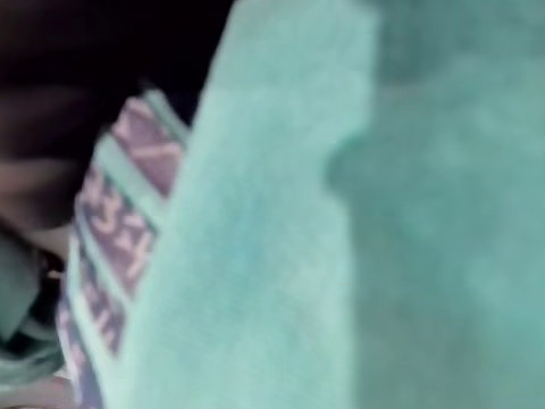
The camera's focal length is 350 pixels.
<question>what depth is the spot at pixel column 324, row 182 at
(Unit: centimeters) Answer in JSON.</question>
<answer>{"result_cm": 5.0}</answer>
<question>Depth to the spot at pixel column 477, row 167, please. (Unit: centimeters) Answer in JSON.</question>
<answer>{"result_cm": 4.5}</answer>
<question>The spot at pixel column 370, row 312 is how far from the camera? (Unit: centimeters) Answer in JSON.</question>
<answer>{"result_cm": 4.2}</answer>
<question>How far is the spot at pixel column 477, row 167 away from the spot at pixel column 50, row 82? (Unit: centimeters) Answer in JSON.</question>
<answer>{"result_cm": 6.7}</answer>
<question>i need the depth for the spot at pixel column 405, row 185
(Unit: centimeters) Answer in JSON.</question>
<answer>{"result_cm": 4.6}</answer>
<question>In this picture, how far from the camera is the spot at pixel column 50, row 82? (Unit: centimeters) Answer in JSON.</question>
<answer>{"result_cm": 6.1}</answer>
<question>From where this photo was taken, how far away is the spot at pixel column 320, row 317? (Unit: centimeters) Answer in JSON.</question>
<answer>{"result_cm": 4.4}</answer>
